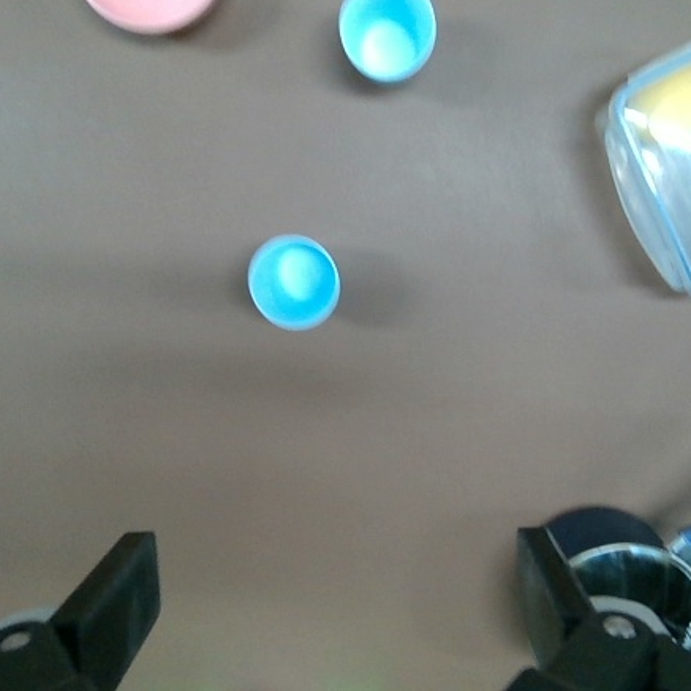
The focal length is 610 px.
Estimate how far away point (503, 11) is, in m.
0.55
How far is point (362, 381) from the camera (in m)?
0.62
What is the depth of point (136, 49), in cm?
56.6
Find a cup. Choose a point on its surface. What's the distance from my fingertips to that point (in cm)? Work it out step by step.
Where the fingertips would meet: pixel (340, 536), depth ~ 16.4 cm
Cup: pixel (388, 18), depth ~ 54.8 cm
Forward = object depth - fingertip depth = 54.8 - 16.4 = 38.4 cm
Right of the fingertips ~ 1.8 cm
Down from the fingertips ~ -32.6 cm
Distance = sqrt(forward**2 + right**2 + down**2) = sqrt(38.4**2 + 1.8**2 + (-32.6)**2) = 50.4 cm
